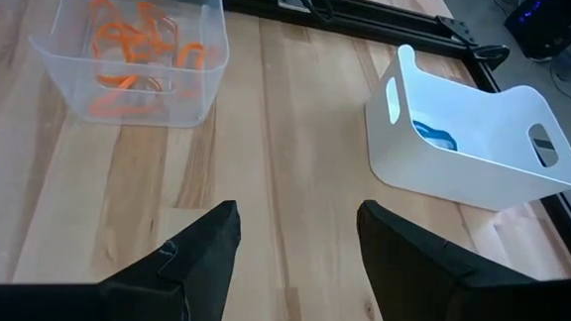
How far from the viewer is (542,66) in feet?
8.712

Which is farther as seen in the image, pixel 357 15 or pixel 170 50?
pixel 357 15

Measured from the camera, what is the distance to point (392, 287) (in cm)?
8.4

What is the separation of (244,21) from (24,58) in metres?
0.247

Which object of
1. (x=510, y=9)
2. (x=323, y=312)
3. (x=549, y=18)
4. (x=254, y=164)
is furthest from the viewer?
(x=510, y=9)

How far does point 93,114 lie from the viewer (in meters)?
0.273

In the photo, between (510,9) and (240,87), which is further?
(510,9)

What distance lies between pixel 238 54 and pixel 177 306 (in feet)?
1.201

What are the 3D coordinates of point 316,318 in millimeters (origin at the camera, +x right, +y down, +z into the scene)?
(24, 123, 252)

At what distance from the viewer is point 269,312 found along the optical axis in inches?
9.56

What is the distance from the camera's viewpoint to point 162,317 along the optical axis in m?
0.047

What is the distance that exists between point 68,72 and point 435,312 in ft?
0.876

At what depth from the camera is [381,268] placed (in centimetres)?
8.9

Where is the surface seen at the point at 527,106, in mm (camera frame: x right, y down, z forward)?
(287, -64, 390)

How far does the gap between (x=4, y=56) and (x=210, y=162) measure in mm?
214

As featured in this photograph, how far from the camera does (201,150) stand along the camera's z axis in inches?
11.78

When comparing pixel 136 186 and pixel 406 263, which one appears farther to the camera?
pixel 136 186

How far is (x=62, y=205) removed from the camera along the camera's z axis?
235 mm

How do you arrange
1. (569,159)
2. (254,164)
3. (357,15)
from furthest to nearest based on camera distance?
(357,15)
(569,159)
(254,164)

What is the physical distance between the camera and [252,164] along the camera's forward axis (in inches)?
12.13

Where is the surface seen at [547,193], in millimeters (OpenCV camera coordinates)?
(261, 33, 328)

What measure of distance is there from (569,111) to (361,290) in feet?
9.657

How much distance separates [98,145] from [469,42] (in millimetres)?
559
